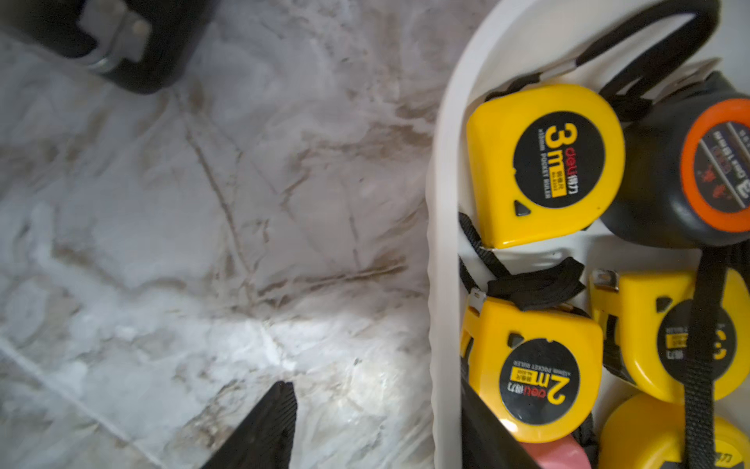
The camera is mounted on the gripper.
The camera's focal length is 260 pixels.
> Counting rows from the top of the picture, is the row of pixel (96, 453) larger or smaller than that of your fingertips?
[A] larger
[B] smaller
A
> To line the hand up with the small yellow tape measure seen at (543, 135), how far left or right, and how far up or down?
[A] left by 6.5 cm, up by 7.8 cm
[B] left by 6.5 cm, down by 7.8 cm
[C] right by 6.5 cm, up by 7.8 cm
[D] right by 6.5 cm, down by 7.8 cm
C
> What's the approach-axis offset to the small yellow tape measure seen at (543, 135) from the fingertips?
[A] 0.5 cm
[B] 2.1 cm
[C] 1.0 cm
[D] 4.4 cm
D
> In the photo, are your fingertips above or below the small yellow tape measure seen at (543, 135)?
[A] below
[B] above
A
